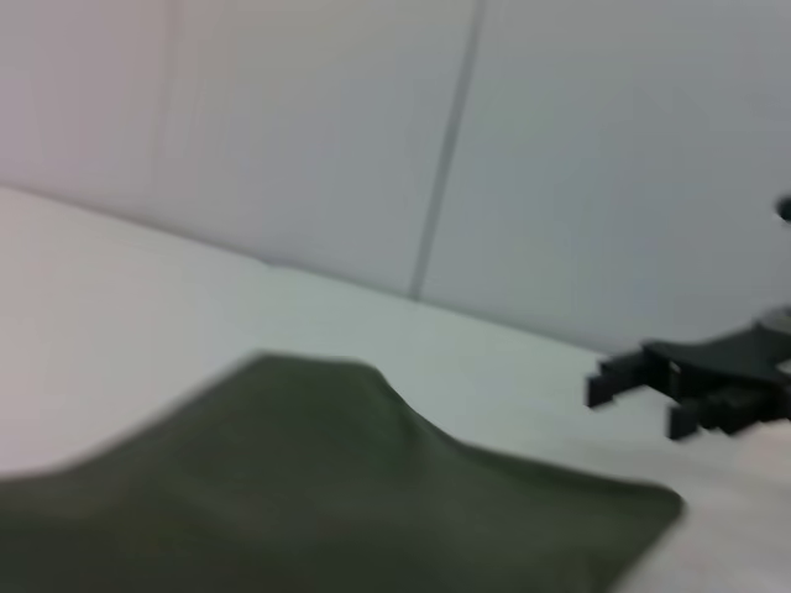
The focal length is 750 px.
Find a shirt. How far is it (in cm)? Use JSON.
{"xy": [323, 493], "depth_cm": 40.5}
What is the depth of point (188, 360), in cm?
56.8
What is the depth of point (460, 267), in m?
0.85
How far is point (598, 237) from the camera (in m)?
0.79
